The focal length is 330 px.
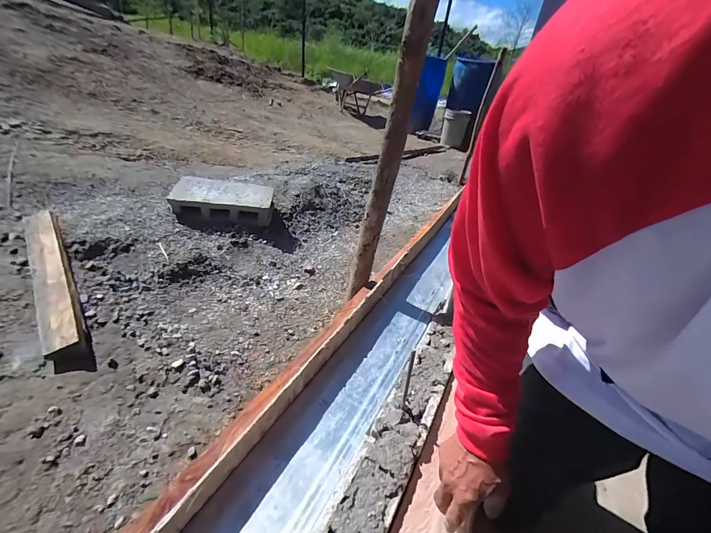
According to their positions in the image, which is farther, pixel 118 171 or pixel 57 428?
pixel 118 171

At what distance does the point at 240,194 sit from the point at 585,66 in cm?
136.7

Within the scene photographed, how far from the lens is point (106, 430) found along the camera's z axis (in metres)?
0.729

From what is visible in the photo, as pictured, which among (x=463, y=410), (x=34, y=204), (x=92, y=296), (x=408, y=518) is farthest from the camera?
(x=34, y=204)

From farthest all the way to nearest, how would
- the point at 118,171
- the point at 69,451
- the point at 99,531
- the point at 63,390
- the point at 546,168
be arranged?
the point at 118,171
the point at 63,390
the point at 69,451
the point at 99,531
the point at 546,168

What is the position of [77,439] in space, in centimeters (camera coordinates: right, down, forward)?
(-58.7, 36.5, 69.8)

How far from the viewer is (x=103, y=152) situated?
171.7cm

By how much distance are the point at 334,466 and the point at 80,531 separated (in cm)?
48.2

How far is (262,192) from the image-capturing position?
1.432 m

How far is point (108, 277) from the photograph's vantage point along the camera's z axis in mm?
1027

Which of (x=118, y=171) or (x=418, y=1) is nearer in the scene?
(x=418, y=1)

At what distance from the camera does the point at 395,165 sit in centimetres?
81.0

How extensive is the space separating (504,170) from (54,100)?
273.3 cm

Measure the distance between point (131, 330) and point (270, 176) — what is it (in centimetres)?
111.7

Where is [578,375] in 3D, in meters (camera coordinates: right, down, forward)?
(0.272, 0.133, 0.404)

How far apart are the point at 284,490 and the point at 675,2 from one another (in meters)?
0.643

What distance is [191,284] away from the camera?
43.40 inches

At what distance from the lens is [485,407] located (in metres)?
0.404

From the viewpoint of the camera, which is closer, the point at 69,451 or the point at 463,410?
the point at 463,410

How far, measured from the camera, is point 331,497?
49.9 centimetres

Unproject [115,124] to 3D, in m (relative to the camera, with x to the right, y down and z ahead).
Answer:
(-1.474, -0.875, 2.029)

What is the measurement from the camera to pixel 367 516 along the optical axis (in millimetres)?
480

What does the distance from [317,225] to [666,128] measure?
1.582 meters
